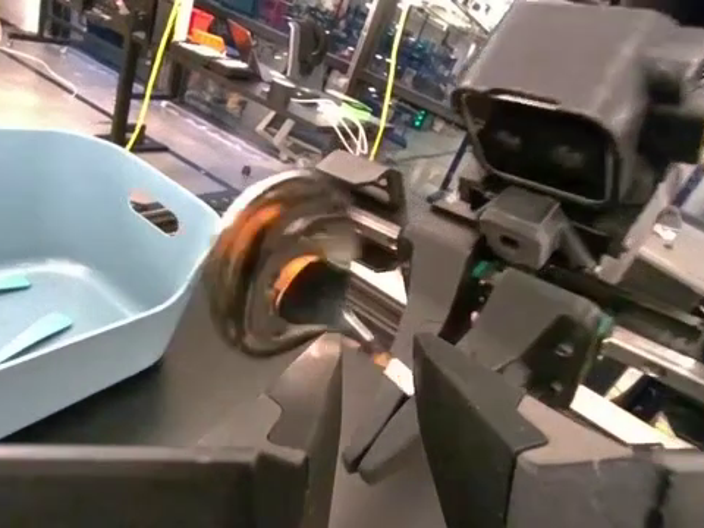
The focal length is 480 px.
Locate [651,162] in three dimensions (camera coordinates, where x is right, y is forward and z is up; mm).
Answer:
(87, 141, 30)

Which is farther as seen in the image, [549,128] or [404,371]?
[404,371]

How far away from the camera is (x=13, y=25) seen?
398.7cm

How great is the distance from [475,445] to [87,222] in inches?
16.22

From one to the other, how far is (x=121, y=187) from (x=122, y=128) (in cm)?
266.0

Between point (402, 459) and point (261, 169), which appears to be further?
point (261, 169)

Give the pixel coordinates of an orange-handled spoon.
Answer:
(283, 272)

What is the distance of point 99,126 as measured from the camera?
3.01 meters

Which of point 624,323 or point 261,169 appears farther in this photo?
point 261,169

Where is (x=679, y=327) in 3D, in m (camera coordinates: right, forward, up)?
(0.100, 0.148, -0.020)

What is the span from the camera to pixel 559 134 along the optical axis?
13.3 cm

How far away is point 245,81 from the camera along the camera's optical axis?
2025mm

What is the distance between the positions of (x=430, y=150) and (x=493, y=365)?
11.881 ft

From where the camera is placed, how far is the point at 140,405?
321 millimetres

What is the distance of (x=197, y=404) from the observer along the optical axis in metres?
0.34

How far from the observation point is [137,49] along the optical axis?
233.5cm

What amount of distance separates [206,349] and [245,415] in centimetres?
34.9

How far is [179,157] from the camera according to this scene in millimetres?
3048
